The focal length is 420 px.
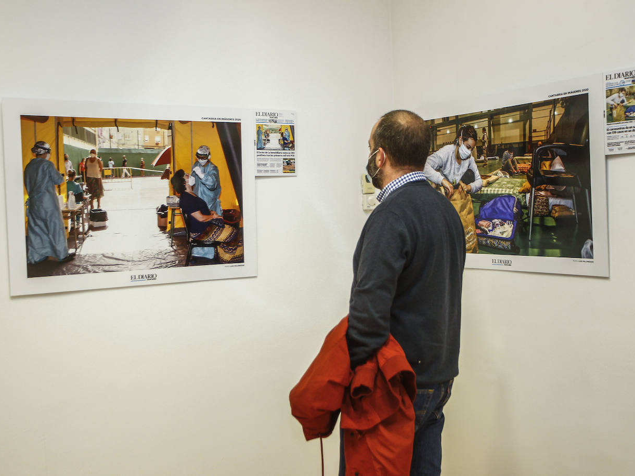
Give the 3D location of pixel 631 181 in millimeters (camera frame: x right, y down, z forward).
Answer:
(957, -172, 1285)

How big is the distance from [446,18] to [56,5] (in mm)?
1516

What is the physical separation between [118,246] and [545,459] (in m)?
1.74

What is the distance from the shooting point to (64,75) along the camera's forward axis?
149 centimetres

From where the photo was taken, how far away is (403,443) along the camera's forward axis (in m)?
1.07

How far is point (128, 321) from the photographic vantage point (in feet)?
5.22

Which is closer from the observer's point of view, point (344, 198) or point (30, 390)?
point (30, 390)

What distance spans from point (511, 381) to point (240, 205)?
127cm

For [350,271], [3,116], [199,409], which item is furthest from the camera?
[350,271]

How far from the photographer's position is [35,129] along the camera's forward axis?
145 centimetres

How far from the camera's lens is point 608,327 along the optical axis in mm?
1333

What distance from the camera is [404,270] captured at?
117 centimetres

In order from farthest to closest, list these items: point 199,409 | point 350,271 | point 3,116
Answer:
1. point 350,271
2. point 199,409
3. point 3,116

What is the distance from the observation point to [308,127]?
188cm

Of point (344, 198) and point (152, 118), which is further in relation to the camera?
point (344, 198)

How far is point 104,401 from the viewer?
1547mm

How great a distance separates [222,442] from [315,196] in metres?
1.12

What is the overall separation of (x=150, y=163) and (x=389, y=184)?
0.94m

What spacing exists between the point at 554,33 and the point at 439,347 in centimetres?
112

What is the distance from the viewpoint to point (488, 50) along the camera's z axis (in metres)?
1.63

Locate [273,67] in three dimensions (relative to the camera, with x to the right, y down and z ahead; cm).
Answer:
(-19, -74, 180)

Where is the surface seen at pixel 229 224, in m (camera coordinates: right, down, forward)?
(-0.37, -0.06, 1.74)
